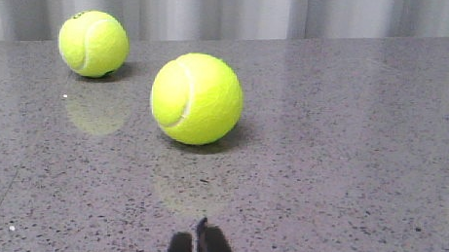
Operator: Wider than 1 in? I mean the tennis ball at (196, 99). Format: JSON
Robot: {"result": true}
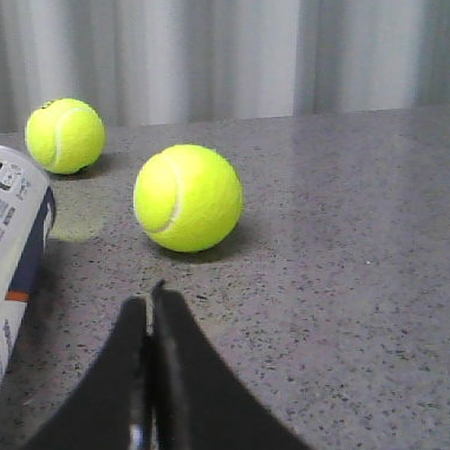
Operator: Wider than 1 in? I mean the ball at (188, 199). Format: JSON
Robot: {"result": true}
